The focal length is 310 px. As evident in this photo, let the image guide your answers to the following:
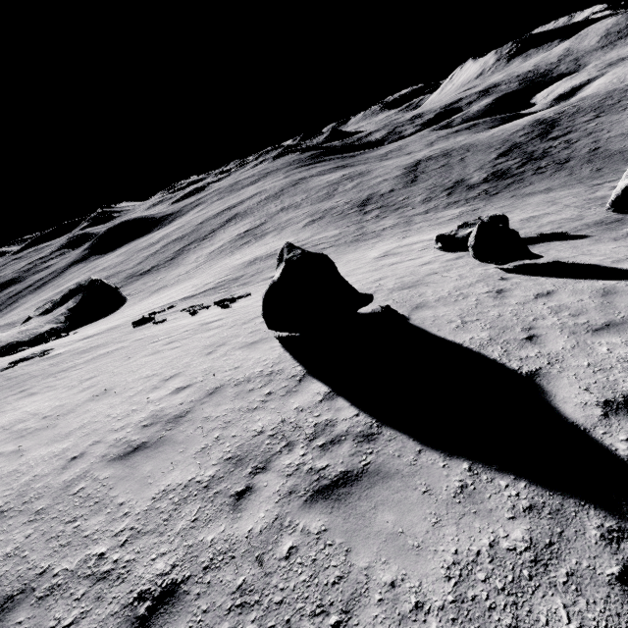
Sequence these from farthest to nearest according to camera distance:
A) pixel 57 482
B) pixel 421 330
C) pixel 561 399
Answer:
pixel 421 330 > pixel 57 482 > pixel 561 399

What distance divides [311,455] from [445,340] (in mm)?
3891

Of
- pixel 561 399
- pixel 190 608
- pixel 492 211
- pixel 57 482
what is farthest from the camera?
pixel 492 211

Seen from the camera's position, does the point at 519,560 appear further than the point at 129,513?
No

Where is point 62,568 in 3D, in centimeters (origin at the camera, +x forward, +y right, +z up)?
(408, -327, -331)

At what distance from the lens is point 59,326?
1430 inches

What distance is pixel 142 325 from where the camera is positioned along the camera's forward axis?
744 inches

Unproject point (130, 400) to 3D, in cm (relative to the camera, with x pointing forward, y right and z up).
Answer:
(793, -465, -219)

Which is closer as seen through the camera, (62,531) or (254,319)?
(62,531)

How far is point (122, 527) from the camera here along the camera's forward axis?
14.5 ft

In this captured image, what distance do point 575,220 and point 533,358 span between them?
16.6 metres

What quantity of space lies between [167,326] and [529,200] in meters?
30.3

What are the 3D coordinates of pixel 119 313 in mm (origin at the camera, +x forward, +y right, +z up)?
(33906, -21032, 53)

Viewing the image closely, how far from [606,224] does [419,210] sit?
20.3 metres

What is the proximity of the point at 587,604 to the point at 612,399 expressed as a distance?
274 centimetres

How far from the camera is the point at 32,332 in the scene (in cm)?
3462

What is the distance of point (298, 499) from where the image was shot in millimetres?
4125

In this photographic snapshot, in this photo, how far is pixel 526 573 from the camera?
9.59 feet

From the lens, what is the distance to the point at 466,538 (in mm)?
3291

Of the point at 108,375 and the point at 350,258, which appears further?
the point at 350,258

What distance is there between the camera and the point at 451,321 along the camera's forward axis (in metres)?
7.54

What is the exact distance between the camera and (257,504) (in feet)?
13.8

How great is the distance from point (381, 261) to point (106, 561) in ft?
55.9
